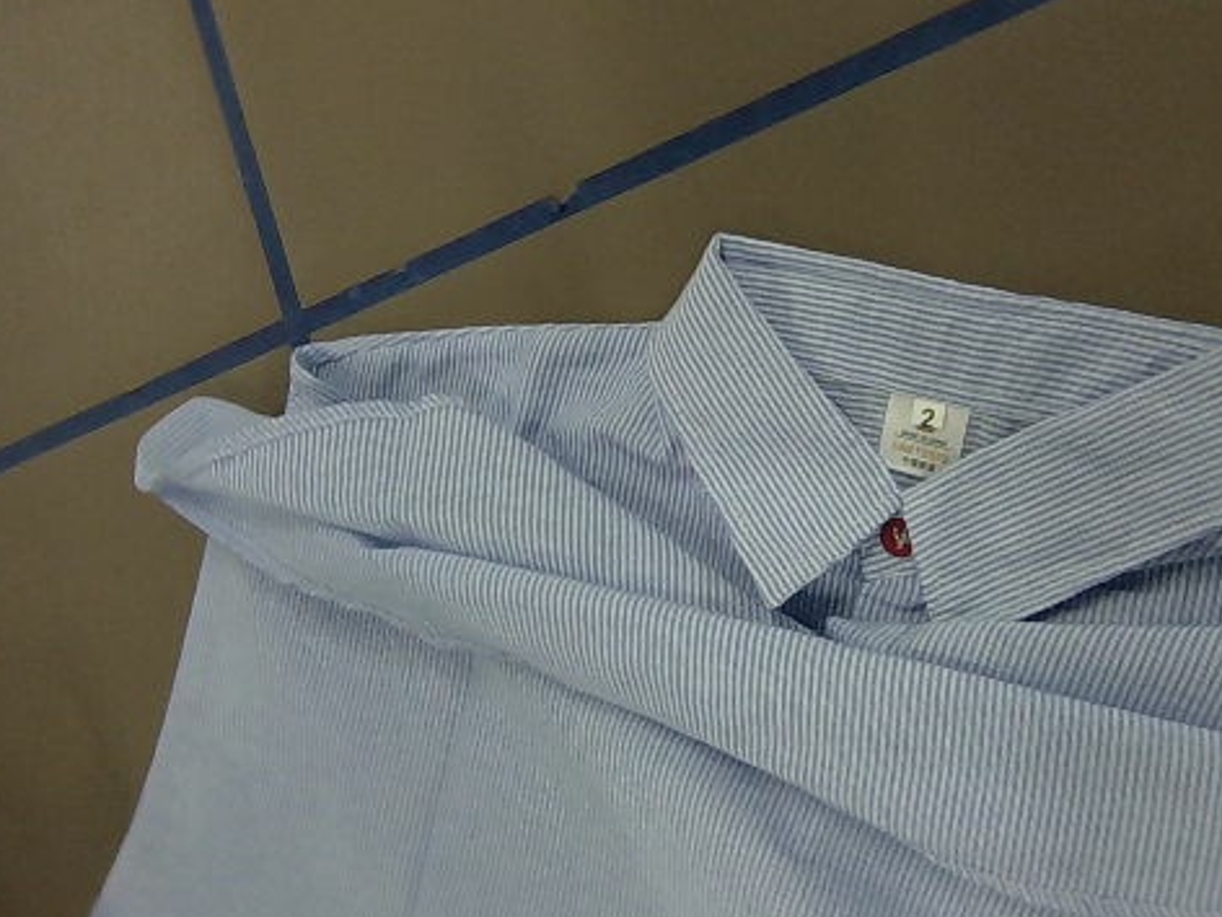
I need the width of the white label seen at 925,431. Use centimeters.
2

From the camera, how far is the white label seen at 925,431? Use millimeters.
349

